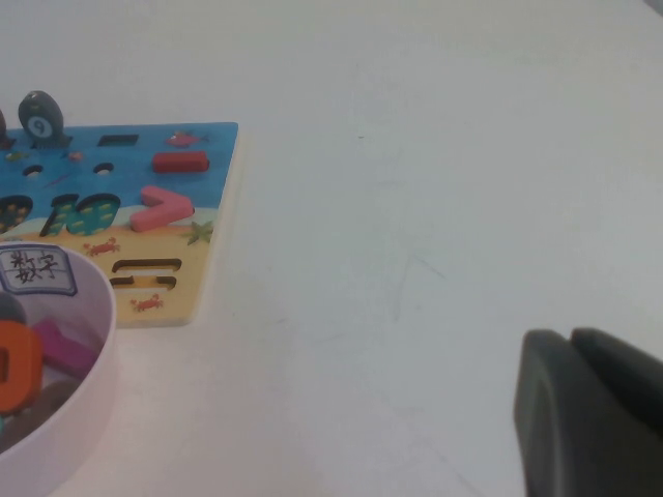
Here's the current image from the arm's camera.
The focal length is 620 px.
est. distance the surface at (576, 93) to the board @ (208, 207) = 0.259 metres
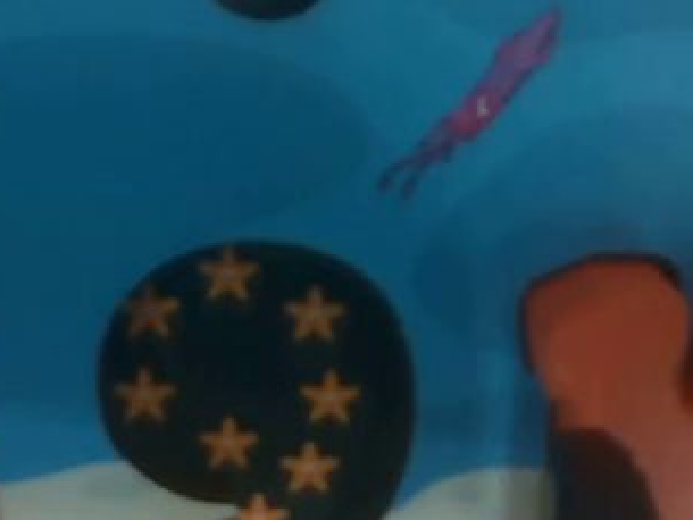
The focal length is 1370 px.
est. distance the surface at (291, 187) to the board @ (96, 51) = 0.021 metres
